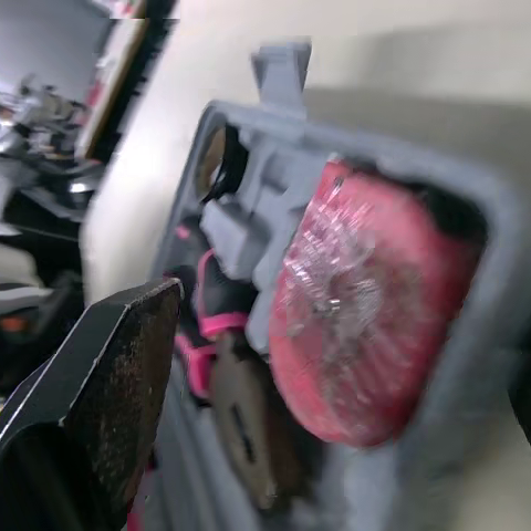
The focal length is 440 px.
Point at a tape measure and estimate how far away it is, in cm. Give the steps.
Location: (370, 300)
Edges: (307, 428), (412, 193)
Size in the image = sqrt((412 - 307)^2 + (428 - 193)^2) = 257 px
Real size ≈ 5.7 cm
Depth = focal length * real size / size in the image = 440 * 5.7 / 257 = 9.8 cm
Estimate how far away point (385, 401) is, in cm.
8.2
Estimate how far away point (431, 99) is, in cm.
11.8
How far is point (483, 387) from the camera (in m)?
0.075
